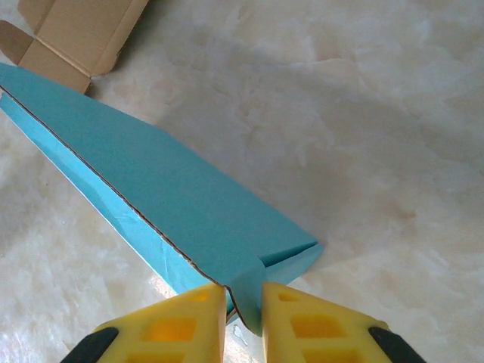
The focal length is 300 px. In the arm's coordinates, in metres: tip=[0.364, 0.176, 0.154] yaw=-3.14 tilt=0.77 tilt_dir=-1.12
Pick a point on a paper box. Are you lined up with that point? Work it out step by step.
Paper box: pixel (81, 34)
Spot straight below the gripper: (316, 272)
Offset right in the image ≈ -0.271 m
Offset up in the image ≈ 0.282 m
Image right, in the arm's axes = (cos(yaw), sin(yaw)) = (cos(-3.14), sin(-3.14)) = (-1.000, -0.002)
Image up, in the arm's axes = (-sin(yaw), cos(yaw)) = (0.002, -1.000)
Move = offset right * image right + offset up * image up = -0.271 * (-1.000, -0.002) + 0.282 * (0.002, -1.000) = (0.272, -0.281) m
New position = tip + move = (0.364, 0.176) + (0.272, -0.281) = (0.636, -0.105) m
Distance to move = sqrt(0.272^2 + (-0.281)^2) = 0.391 m
Lined up (within 0.02 m)? 0.391 >= 0.02, so no
